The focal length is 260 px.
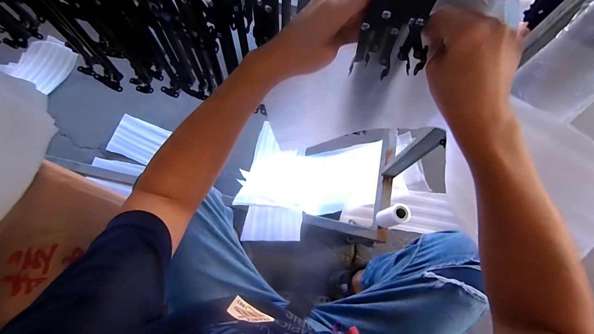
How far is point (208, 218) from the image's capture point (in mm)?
437

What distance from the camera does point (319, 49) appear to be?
25.7 centimetres

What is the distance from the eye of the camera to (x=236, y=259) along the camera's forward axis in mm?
462

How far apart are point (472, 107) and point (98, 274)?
32.2 centimetres

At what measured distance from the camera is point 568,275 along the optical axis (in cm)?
20.9

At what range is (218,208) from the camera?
1.527 feet

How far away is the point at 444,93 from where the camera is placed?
0.224 m

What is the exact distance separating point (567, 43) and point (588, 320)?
0.751 feet

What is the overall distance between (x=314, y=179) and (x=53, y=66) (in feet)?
3.296

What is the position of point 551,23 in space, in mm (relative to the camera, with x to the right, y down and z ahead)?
(253, -143, 266)

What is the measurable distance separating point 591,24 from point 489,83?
10.2 cm

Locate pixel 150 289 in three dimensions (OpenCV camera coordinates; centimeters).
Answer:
(-12.4, 10.4, 22.3)

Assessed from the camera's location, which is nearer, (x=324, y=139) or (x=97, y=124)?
(x=324, y=139)

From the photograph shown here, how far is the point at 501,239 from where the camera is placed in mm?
243

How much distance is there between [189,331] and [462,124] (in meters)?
0.306

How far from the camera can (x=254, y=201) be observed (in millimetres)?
721

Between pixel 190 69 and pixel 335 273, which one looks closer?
pixel 190 69

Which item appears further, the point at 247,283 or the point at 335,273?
the point at 335,273

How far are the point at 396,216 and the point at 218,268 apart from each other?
0.418 metres

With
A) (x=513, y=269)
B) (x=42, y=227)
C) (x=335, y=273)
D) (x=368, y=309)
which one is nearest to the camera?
(x=513, y=269)

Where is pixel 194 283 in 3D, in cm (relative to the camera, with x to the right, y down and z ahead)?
(-15.7, 17.9, 40.3)

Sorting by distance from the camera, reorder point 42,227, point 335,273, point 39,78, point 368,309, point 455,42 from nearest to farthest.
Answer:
point 455,42 < point 42,227 < point 368,309 < point 335,273 < point 39,78

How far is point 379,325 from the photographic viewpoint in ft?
1.431
